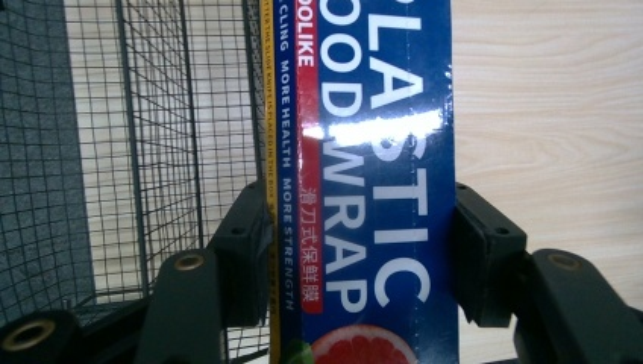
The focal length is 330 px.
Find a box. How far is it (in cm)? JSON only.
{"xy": [360, 178], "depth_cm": 7.9}
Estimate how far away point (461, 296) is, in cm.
8.1
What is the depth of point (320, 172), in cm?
7.7
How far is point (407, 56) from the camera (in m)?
0.083
